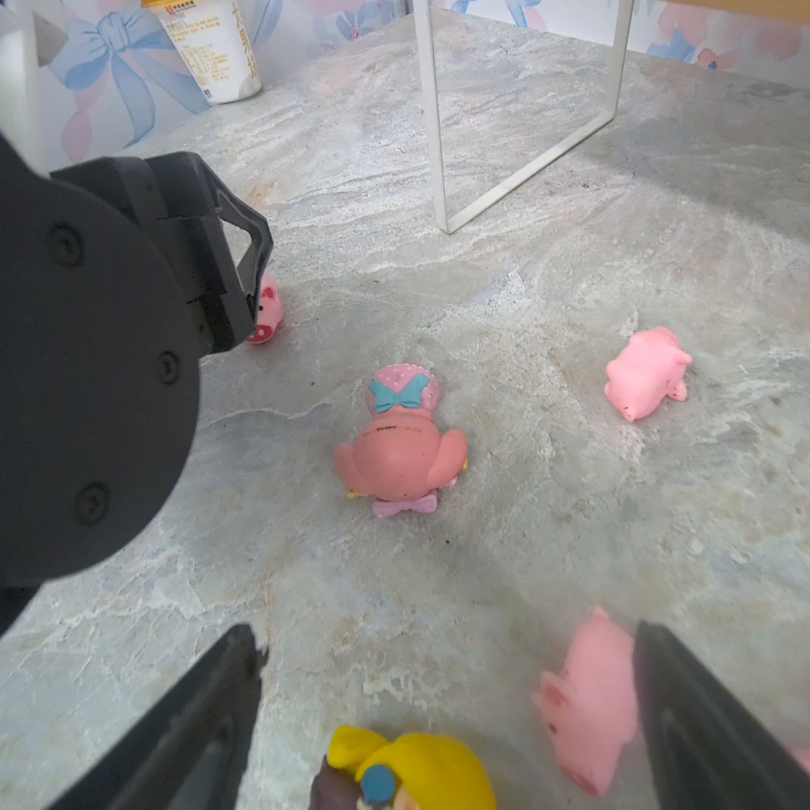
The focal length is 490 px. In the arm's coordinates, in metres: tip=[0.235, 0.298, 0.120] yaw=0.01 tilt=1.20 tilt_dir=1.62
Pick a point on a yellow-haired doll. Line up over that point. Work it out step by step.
Yellow-haired doll: at (417, 768)
Where the gripper would land: (485, 742)
Error right in the image: about -0.018 m
Error up in the image: about -0.010 m
Image right, in the arm's axes = (cos(yaw), sin(yaw)) = (cos(0.01), sin(0.01)) = (1.000, 0.010)
Image up, in the arm's axes = (-sin(yaw), cos(yaw)) = (-0.010, 1.000)
Move = error right * image right + error up * image up = -0.018 * (1.000, 0.010) + (-0.010) * (-0.010, 1.000) = (-0.018, -0.010) m
Target = tip + move = (0.235, 0.298) + (-0.018, -0.010) = (0.217, 0.288) m
Length of the move = sqrt((-0.018)^2 + (-0.010)^2) = 0.021 m
Lined up already (within 0.02 m)? 0.021 >= 0.02, so no
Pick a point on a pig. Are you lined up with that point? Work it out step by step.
Pig: at (589, 692)
Where the gripper would land: (485, 742)
Error right in the image: about 0.035 m
Error up in the image: about 0.009 m
Image right, in the arm's axes = (cos(yaw), sin(yaw)) = (cos(0.01), sin(0.01)) = (1.000, 0.010)
Image up, in the arm's axes = (-sin(yaw), cos(yaw)) = (-0.010, 1.000)
Move = error right * image right + error up * image up = 0.035 * (1.000, 0.010) + 0.009 * (-0.010, 1.000) = (0.035, 0.009) m
Target = tip + move = (0.235, 0.298) + (0.035, 0.009) = (0.270, 0.307) m
Length of the move = sqrt(0.035^2 + 0.009^2) = 0.036 m
Lined up (within 0.02 m)? 0.036 >= 0.02, so no
